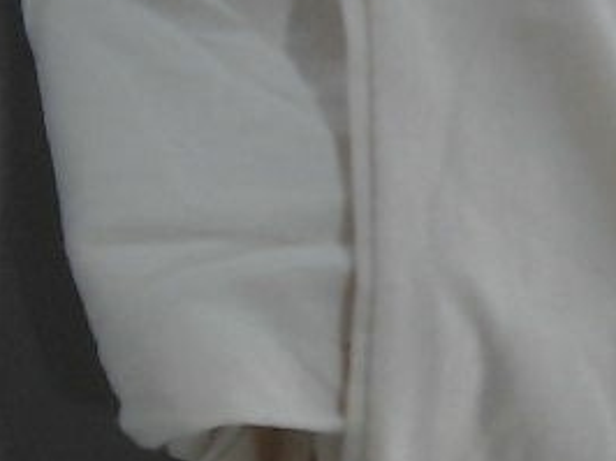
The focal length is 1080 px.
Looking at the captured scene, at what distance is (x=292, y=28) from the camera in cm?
17.9

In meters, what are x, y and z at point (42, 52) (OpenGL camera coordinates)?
(-0.040, 0.027, -0.169)

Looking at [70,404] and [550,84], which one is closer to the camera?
[70,404]

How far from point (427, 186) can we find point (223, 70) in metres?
0.037

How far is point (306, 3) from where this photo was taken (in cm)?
18.0

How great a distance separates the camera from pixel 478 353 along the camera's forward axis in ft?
0.530

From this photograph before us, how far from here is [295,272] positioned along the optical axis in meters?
0.159

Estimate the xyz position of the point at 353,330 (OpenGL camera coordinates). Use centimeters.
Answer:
(0.7, -1.5, -15.8)

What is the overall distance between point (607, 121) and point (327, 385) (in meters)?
0.067

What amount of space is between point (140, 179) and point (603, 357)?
0.077 meters

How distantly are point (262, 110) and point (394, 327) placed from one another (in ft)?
0.135

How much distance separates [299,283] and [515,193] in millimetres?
40

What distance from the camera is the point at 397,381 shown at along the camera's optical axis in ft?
0.515

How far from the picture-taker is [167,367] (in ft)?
0.483

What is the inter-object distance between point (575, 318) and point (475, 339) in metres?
0.019

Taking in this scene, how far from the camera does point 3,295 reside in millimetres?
163

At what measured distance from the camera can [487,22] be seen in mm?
182

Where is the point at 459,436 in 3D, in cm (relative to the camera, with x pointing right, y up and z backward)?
(2.3, -3.1, -15.9)

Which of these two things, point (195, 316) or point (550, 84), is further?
point (550, 84)

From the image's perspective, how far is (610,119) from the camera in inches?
7.05
